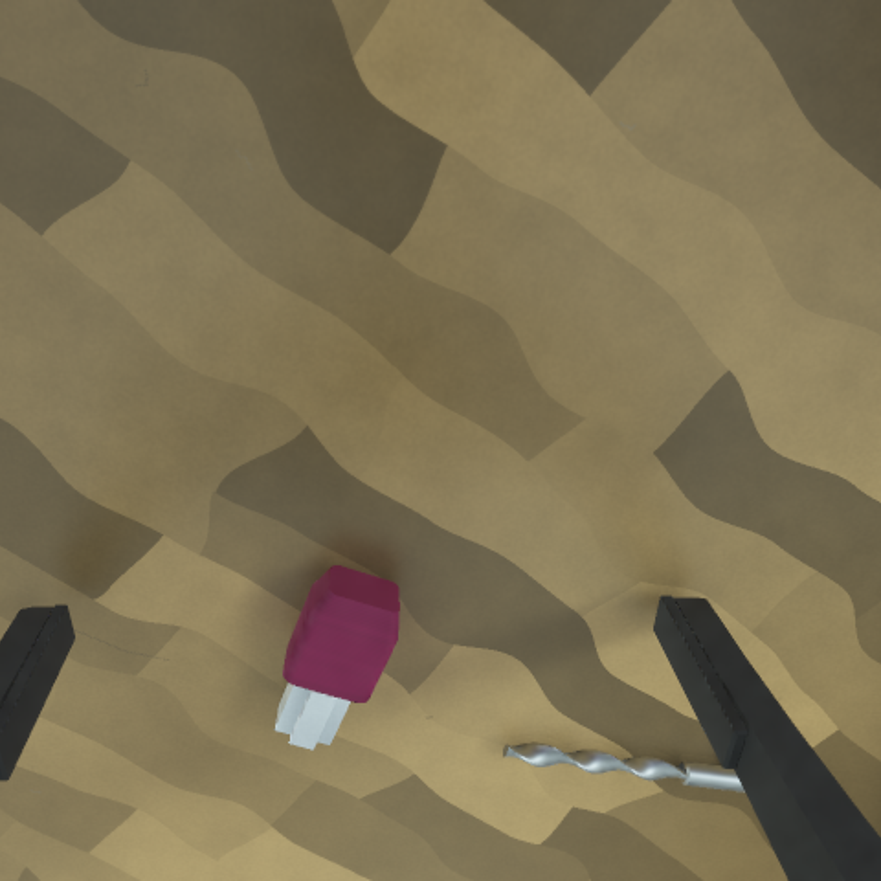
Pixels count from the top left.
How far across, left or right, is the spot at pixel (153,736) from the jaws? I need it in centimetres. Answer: 4.6 centimetres left
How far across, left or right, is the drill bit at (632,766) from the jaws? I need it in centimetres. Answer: 5.6 centimetres right
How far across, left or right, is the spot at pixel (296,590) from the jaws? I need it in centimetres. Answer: 1.3 centimetres left
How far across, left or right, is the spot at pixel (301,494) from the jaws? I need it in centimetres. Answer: 1.1 centimetres left
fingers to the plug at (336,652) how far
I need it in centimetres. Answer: 0.9 centimetres
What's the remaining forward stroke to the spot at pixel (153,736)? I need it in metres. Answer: 0.005 metres
